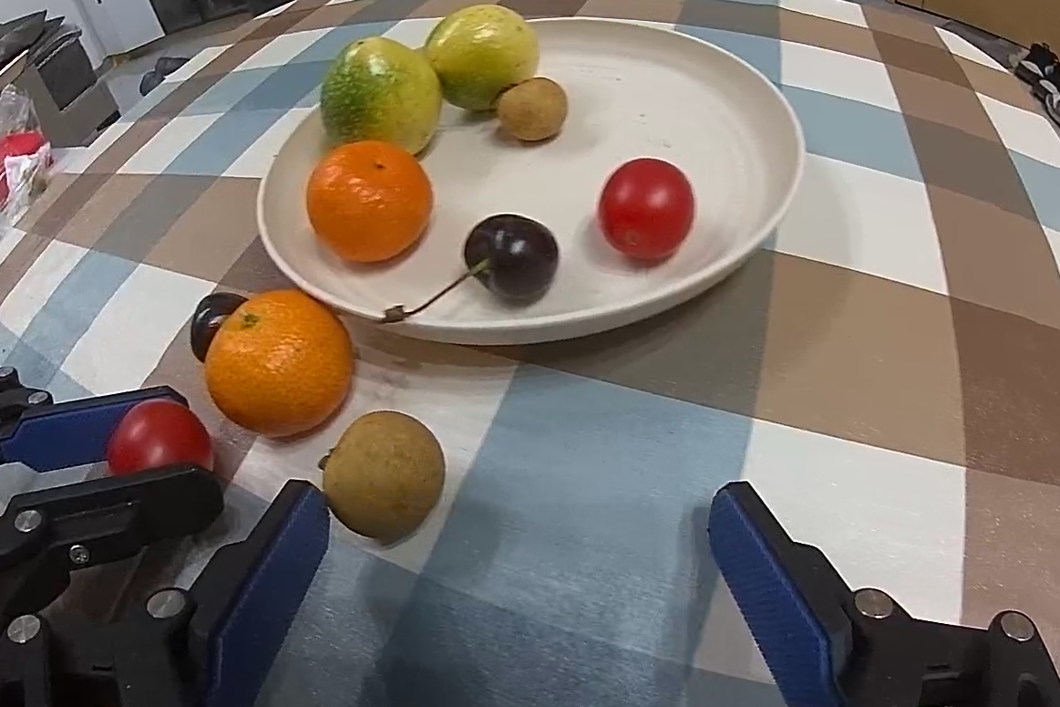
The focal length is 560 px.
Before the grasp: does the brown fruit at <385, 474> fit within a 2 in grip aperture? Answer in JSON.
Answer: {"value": true}
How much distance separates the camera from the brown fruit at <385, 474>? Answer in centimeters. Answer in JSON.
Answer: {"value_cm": 11.4}
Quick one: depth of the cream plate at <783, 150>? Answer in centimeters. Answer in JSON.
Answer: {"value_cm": 16.7}
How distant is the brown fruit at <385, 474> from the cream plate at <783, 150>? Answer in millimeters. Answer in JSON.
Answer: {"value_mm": 159}
